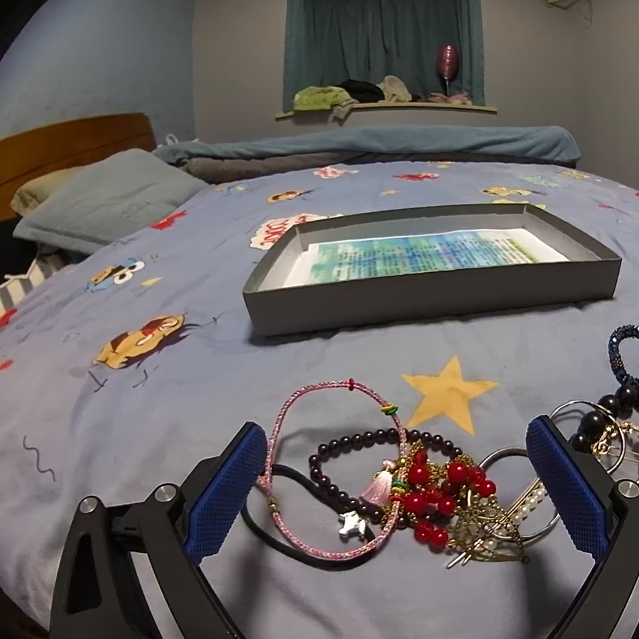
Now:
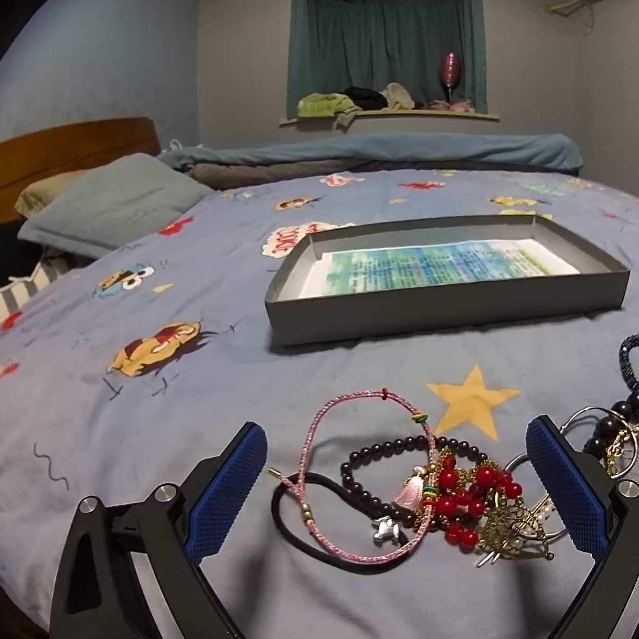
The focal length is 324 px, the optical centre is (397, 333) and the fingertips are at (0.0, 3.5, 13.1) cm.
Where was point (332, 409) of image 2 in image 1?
[299, 399]
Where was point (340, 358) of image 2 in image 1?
[317, 348]
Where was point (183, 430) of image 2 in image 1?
[164, 422]
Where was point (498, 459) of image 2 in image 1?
[473, 454]
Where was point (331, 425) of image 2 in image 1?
[300, 416]
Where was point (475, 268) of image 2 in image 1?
[462, 257]
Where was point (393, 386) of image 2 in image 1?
[363, 377]
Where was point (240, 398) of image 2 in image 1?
[220, 391]
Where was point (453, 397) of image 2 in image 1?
[428, 389]
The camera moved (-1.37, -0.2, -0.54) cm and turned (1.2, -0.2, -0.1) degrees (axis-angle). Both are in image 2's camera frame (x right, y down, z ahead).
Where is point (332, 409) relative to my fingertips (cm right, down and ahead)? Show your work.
In image 1: (299, 399)
Lens distortion: too large to triangulate
Depth ≈ 16.7 cm
Right of the camera ≈ -3.5 cm
Down from the camera ≈ 4.1 cm
From the fingertips = (right, down, depth) − fingertips = (-3.5, 4.1, 16.7) − (0.0, 3.5, 13.1) = (-3.5, 0.6, 3.6) cm
Between the fingers? no
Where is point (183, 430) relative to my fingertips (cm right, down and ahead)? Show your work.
In image 1: (164, 422)
Lens distortion: too large to triangulate
Depth ≈ 14.6 cm
Right of the camera ≈ -12.0 cm
Down from the camera ≈ 5.4 cm
From the fingertips = (right, down, depth) − fingertips = (-12.0, 5.4, 14.6) − (0.0, 3.5, 13.1) = (-12.0, 1.9, 1.5) cm
Between the fingers? no
